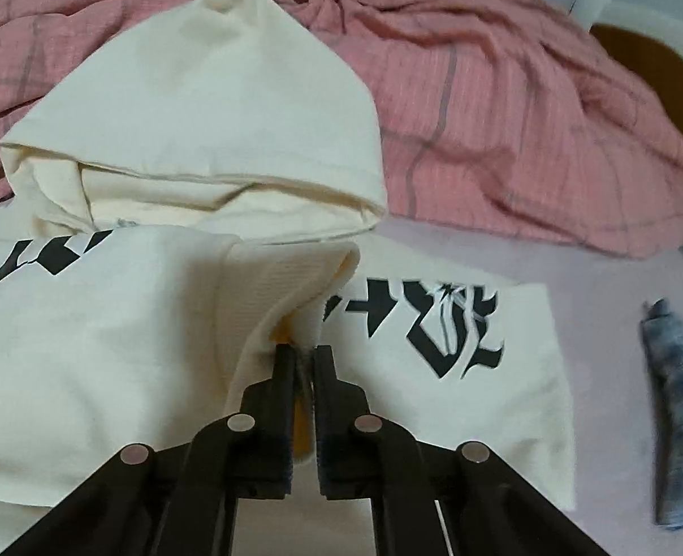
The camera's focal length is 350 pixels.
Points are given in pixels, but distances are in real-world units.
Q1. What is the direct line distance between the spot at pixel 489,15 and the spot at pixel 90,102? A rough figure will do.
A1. roughly 42 centimeters

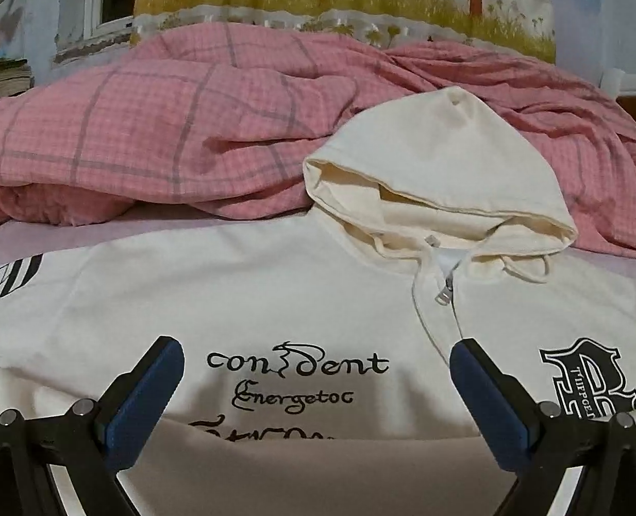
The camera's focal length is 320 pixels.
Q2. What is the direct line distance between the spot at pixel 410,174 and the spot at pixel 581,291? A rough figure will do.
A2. roughly 23 centimeters

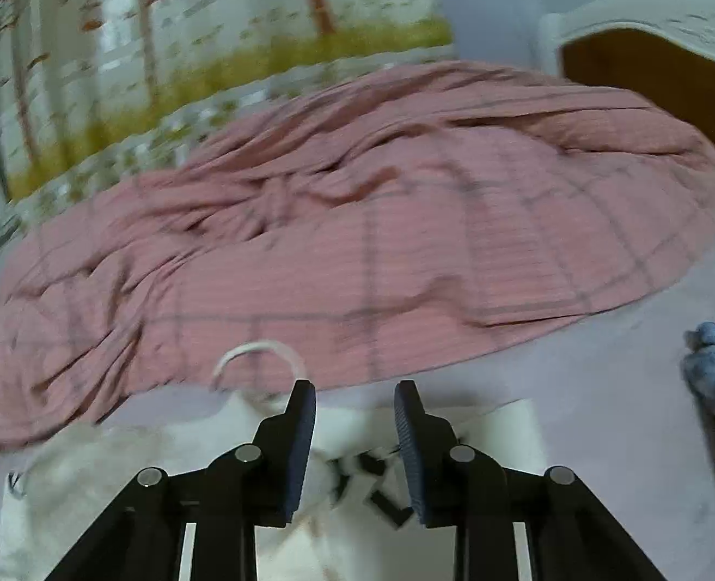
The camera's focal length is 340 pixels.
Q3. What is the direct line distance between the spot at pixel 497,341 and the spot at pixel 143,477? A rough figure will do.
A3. roughly 30 centimeters

